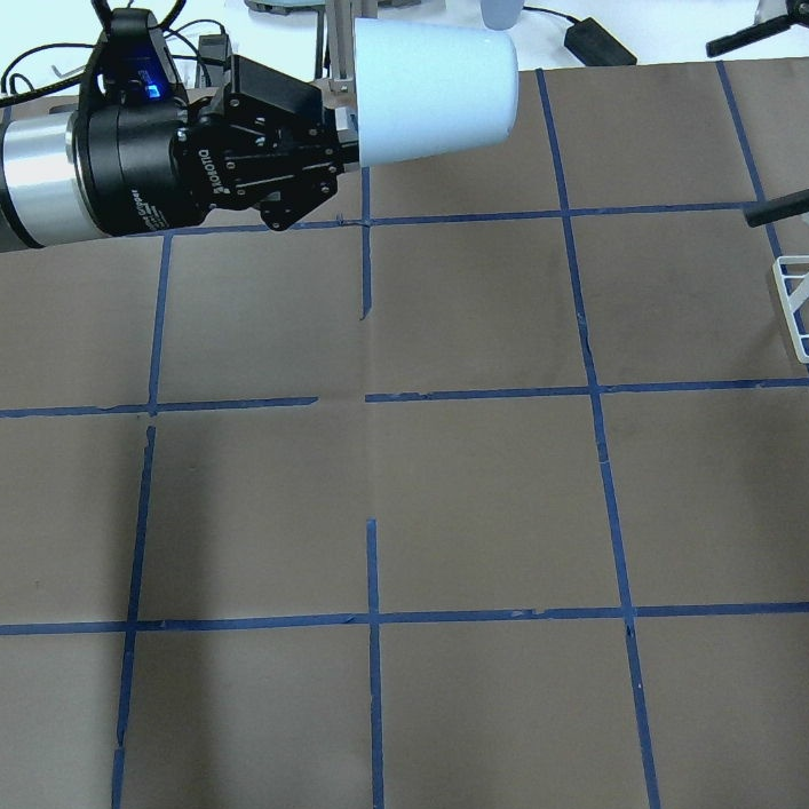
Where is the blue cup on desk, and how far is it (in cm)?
(496, 14), 118.7 cm
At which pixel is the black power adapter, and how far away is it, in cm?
(592, 45), 115.5 cm
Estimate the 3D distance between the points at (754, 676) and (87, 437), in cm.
71.7
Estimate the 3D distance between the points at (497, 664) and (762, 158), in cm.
70.2
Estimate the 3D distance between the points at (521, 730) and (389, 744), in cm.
12.2
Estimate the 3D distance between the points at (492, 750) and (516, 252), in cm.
54.9
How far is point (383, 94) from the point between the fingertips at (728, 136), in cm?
18.9
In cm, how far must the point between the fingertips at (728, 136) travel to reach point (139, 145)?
32.3
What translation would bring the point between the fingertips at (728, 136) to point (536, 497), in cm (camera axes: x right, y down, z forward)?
-1.2, 23.7, 39.8
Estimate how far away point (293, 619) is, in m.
0.79
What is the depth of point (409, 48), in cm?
40.8
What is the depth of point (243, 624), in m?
0.79
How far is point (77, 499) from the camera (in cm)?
85.3
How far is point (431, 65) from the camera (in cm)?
40.9
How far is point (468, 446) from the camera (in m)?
0.86
